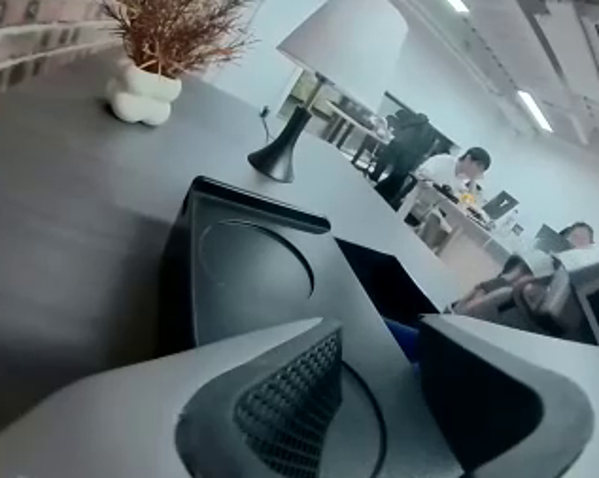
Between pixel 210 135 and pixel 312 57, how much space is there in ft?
0.845

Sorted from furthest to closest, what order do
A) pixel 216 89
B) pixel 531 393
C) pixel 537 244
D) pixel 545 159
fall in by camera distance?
pixel 545 159
pixel 537 244
pixel 216 89
pixel 531 393

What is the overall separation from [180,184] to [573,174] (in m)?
4.883

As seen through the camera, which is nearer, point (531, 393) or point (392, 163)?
point (531, 393)

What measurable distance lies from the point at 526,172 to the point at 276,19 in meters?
4.283

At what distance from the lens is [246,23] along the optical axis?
2629 millimetres

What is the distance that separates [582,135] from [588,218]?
1.283m

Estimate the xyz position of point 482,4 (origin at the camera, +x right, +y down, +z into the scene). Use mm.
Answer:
(1870, -2470, 1946)

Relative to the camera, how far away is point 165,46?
1.096 feet

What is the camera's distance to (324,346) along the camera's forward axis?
0.105m

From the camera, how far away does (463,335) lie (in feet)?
0.292

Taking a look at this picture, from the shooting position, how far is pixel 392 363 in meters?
0.181

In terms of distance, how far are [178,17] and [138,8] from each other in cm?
5.4

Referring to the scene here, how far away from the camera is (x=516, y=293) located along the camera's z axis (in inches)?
6.53

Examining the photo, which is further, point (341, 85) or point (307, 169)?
point (307, 169)

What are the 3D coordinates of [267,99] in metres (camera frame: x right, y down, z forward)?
(-0.466, -1.716, 3.352)

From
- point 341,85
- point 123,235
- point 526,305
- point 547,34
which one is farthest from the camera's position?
point 547,34

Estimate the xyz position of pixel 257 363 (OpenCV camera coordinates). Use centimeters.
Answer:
(-1.3, 3.7, 8.8)

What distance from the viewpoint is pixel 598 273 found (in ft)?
0.376

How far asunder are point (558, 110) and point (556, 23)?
2.036 metres

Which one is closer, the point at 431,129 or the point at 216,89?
the point at 216,89

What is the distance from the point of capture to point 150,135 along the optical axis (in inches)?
16.07

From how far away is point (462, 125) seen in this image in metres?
3.703
